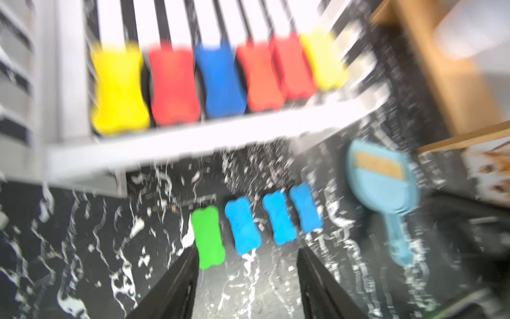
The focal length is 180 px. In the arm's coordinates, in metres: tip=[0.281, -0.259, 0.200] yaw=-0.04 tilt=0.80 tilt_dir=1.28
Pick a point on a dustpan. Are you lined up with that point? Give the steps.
Dustpan: pixel (390, 196)
Going straight down, the gripper lands at: (219, 231)
Gap right in the picture ≈ 0.317 m
Gap up in the picture ≈ 0.050 m
Picture right, in the arm's axes = (cos(yaw), sin(yaw)) = (cos(-0.04), sin(-0.04)) = (0.999, -0.040)
Picture up, in the arm's axes = (-sin(yaw), cos(yaw)) = (0.040, 0.999)
Move = gap right · picture right + gap up · picture up = 0.317 · (0.999, -0.040) + 0.050 · (0.040, 0.999) = (0.319, 0.037) m
Target = tip + move = (0.281, -0.259) + (0.319, 0.037) = (0.600, -0.222) m
Distance to move = √(0.319² + 0.037²) = 0.321 m
Lined up (within 0.02 m)? 0.321 ≥ 0.02, so no
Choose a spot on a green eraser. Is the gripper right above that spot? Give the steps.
Green eraser: pixel (204, 217)
Going straight down, the gripper lands at: (219, 231)
Gap right in the picture ≈ -0.022 m
Gap up in the picture ≈ 0.017 m
Picture right, in the arm's axes = (cos(yaw), sin(yaw)) = (cos(-0.04), sin(-0.04)) = (0.999, -0.040)
Picture up, in the arm's axes = (-sin(yaw), cos(yaw)) = (0.040, 0.999)
Move = gap right · picture right + gap up · picture up = -0.022 · (0.999, -0.040) + 0.017 · (0.040, 0.999) = (-0.021, 0.018) m
Target = tip + move = (0.281, -0.259) + (-0.021, 0.018) = (0.260, -0.241) m
Distance to move = √((-0.021)² + 0.018²) = 0.028 m
Lined up (within 0.02 m)? 0.028 ≥ 0.02, so no
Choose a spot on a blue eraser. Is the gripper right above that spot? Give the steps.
Blue eraser: pixel (238, 212)
Going straight down, the gripper lands at: (219, 231)
Gap right in the picture ≈ 0.026 m
Gap up in the picture ≈ 0.024 m
Picture right, in the arm's axes = (cos(yaw), sin(yaw)) = (cos(-0.04), sin(-0.04)) = (0.999, -0.040)
Picture up, in the arm's axes = (-sin(yaw), cos(yaw)) = (0.040, 0.999)
Move = gap right · picture right + gap up · picture up = 0.026 · (0.999, -0.040) + 0.024 · (0.040, 0.999) = (0.027, 0.023) m
Target = tip + move = (0.281, -0.259) + (0.027, 0.023) = (0.308, -0.236) m
Distance to move = √(0.027² + 0.023²) = 0.035 m
Lined up (within 0.02 m)? 0.035 ≥ 0.02, so no
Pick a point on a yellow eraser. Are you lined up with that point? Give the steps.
Yellow eraser: pixel (119, 114)
Going straight down, the gripper lands at: (219, 231)
Gap right in the picture ≈ -0.090 m
Gap up in the picture ≈ 0.087 m
Picture right, in the arm's axes = (cos(yaw), sin(yaw)) = (cos(-0.04), sin(-0.04)) = (0.999, -0.040)
Picture up, in the arm's axes = (-sin(yaw), cos(yaw)) = (0.040, 0.999)
Move = gap right · picture right + gap up · picture up = -0.090 · (0.999, -0.040) + 0.087 · (0.040, 0.999) = (-0.086, 0.091) m
Target = tip + move = (0.281, -0.259) + (-0.086, 0.091) = (0.195, -0.168) m
Distance to move = √((-0.086)² + 0.091²) = 0.125 m
Lined up (within 0.02 m)? 0.125 ≥ 0.02, so no
